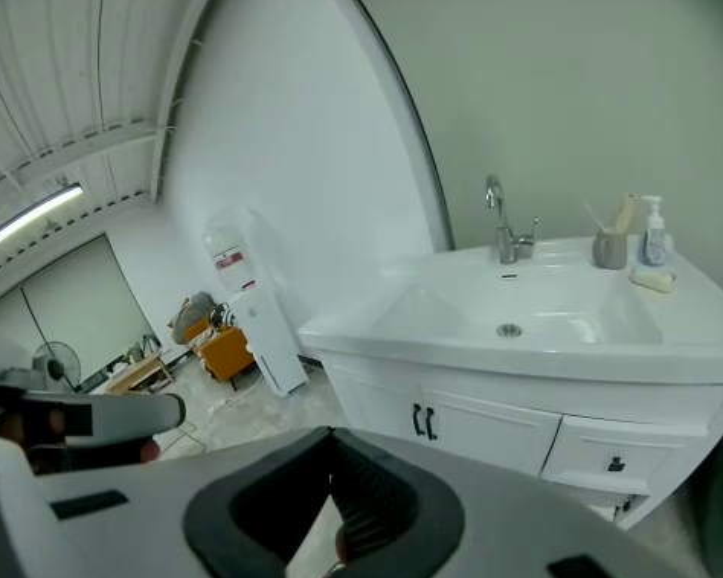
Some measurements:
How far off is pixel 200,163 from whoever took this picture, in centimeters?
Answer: 162.2 cm
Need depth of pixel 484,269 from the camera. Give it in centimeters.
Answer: 69.2 cm
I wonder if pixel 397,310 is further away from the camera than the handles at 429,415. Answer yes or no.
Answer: Yes
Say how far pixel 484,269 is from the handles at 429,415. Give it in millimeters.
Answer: 465 mm
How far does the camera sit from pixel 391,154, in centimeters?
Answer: 78.7 cm
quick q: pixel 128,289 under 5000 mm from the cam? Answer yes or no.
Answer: Yes
